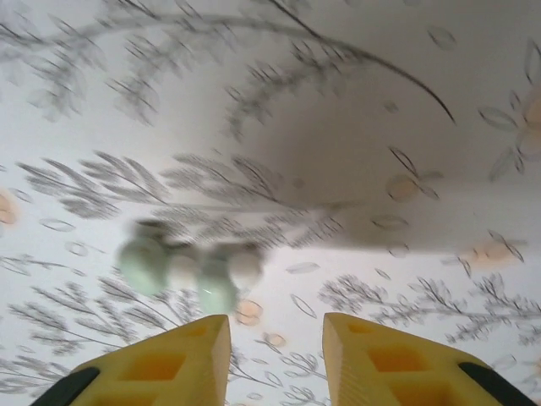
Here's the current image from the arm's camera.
(1) Estimate the distance between the camera and the surface at (173, 212). Reply in plain English.
Solution: The distance from the camera to the surface at (173, 212) is 112 mm.
(2) Kindly provide the distance between the surface at (60, 352) and the earbuds at (144, 260). Reply in plain English.
Solution: Going straight from the surface at (60, 352) to the earbuds at (144, 260) covers 90 mm.
(3) what is distance of the earbuds at (144, 260) to the camera
Reply in plain English.
Solution: Along the camera's viewing axis, the earbuds at (144, 260) are 108 mm out.
(4) What's the distance from my viewpoint to the surface at (265, 151)? Reply in plain English.
Solution: The range from the camera to the surface at (265, 151) is 99 mm.
(5) Measure the surface at (519, 200) to the surface at (374, 99), straight line. Reply in plain English.
Solution: The distance from the surface at (519, 200) to the surface at (374, 99) is 56 mm.
(6) Estimate the camera's range to the surface at (60, 352). Reply in plain English.
Solution: In this image, the depth of the surface at (60, 352) is roughly 154 mm.
(7) Compute the depth of the surface at (374, 99) in camera coordinates. Reply in plain English.
Solution: In camera coordinates, the surface at (374, 99) has a depth of 90 mm.
(8) Please verify whether the lens is less than 200 mm from the surface at (519, 200).
Solution: Yes
